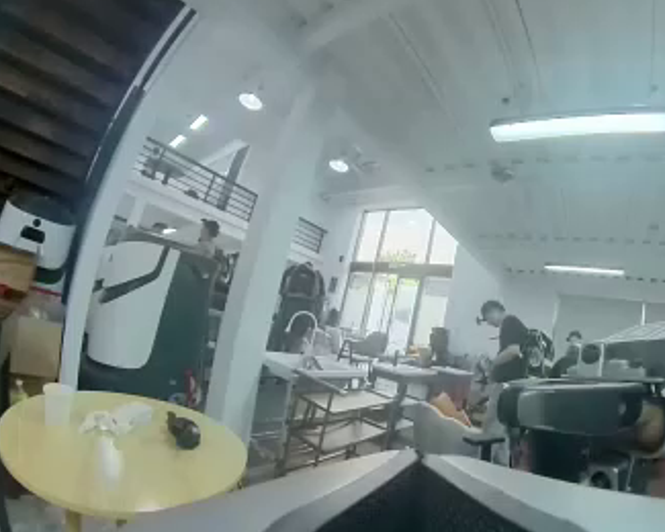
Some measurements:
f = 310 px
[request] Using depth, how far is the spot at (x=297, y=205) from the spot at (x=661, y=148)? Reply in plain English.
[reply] The direct distance between the spot at (x=297, y=205) and the spot at (x=661, y=148) works out to 3.08 meters.
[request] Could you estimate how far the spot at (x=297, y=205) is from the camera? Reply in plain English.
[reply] In this image, the depth of the spot at (x=297, y=205) is roughly 2.19 meters.
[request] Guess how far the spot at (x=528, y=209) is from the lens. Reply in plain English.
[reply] By my estimate, the spot at (x=528, y=209) is 3.48 meters from the camera.
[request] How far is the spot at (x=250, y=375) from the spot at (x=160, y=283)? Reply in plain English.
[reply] A string stretched from the spot at (x=250, y=375) to the spot at (x=160, y=283) would measure 0.82 meters.
